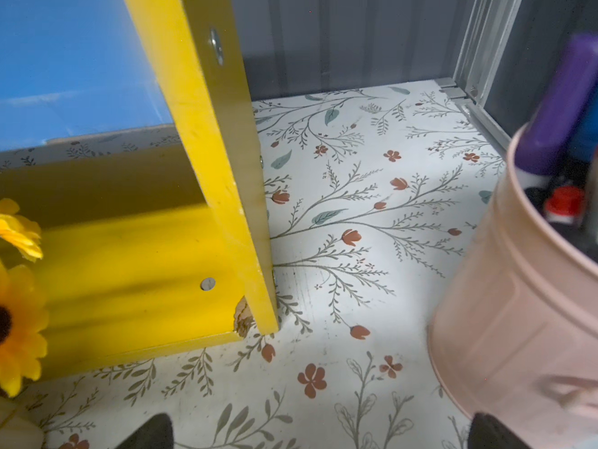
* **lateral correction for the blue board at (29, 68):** 82 mm to the left
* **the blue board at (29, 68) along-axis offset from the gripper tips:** 33 mm
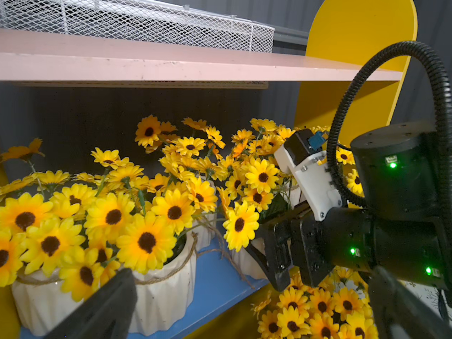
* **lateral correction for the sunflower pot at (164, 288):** 86 mm to the left
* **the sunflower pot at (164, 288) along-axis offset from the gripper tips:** 89 mm
